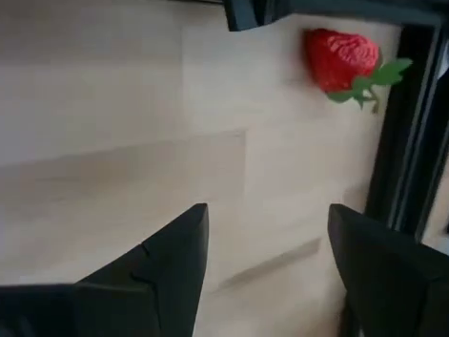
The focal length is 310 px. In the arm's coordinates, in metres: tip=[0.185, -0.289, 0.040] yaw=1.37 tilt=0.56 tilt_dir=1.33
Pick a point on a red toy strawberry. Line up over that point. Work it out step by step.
Red toy strawberry: pixel (345, 56)
Spot straight below the gripper: (216, 170)
Error right in the image: about 0.055 m
Error up in the image: about 0.052 m
Image right, in the arm's axes = (cos(yaw), sin(yaw)) = (cos(1.37), sin(1.37)) = (0.199, 0.980)
Image up, in the arm's axes = (-sin(yaw), cos(yaw)) = (-0.980, 0.199)
Move = error right * image right + error up * image up = 0.055 * (0.199, 0.980) + 0.052 * (-0.980, 0.199) = (-0.040, 0.064) m
Target = tip + move = (0.185, -0.289) + (-0.040, 0.064) = (0.145, -0.225) m
Distance to move = sqrt((-0.040)^2 + 0.064^2) = 0.075 m
Lined up to begin with (within 0.02 m)? 0.075 >= 0.02, so no
